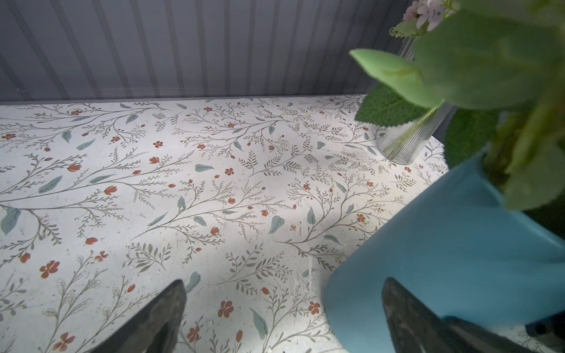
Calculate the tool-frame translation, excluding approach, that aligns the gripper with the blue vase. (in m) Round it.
right by 0.10, up by 0.01
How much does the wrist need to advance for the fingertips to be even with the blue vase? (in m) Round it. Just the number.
0.01
